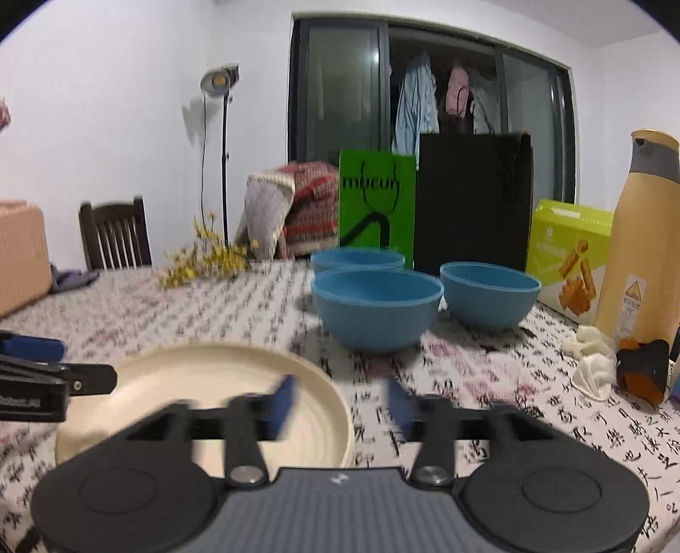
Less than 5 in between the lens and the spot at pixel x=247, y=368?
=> no
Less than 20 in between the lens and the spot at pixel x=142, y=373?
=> yes
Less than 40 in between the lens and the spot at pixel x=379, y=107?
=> no
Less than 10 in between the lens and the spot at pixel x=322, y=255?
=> no
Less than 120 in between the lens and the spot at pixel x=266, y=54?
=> yes
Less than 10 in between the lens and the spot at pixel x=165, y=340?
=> no
